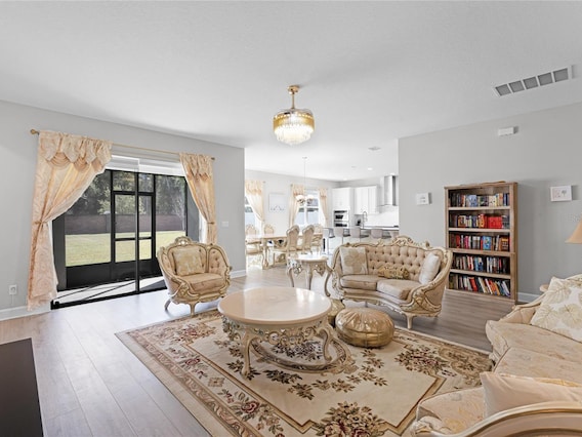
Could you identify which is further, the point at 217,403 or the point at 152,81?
the point at 152,81

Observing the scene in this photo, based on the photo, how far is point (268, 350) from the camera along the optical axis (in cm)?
275

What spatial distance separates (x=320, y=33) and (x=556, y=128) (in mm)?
4057

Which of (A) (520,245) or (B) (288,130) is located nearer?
(B) (288,130)

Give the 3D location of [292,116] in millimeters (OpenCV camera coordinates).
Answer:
(8, -1106, 3086)

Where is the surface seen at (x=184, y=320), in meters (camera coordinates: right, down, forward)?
(-1.35, 1.28, 3.52)

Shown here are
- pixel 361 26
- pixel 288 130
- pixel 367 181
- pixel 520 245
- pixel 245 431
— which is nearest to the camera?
pixel 245 431

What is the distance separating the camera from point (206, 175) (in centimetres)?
555

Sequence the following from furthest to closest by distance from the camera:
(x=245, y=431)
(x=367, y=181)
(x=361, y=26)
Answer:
(x=367, y=181)
(x=361, y=26)
(x=245, y=431)

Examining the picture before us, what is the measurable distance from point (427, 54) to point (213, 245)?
12.0ft

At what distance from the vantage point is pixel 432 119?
468 cm

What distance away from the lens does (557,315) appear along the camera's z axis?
2.22 metres

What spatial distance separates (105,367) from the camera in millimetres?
2403

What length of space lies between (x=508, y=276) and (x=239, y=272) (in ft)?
15.6

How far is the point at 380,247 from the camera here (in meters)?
4.29

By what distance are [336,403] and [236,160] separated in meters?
5.15

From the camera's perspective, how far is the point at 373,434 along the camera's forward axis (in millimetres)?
1717

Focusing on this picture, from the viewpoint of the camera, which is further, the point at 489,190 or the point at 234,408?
the point at 489,190

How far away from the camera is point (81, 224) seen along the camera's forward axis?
4533mm

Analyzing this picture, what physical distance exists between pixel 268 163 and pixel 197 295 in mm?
5078

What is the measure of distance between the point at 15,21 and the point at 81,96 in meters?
1.46

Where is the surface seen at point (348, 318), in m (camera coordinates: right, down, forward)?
(0.57, 1.00, 2.89)

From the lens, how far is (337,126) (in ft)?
16.1
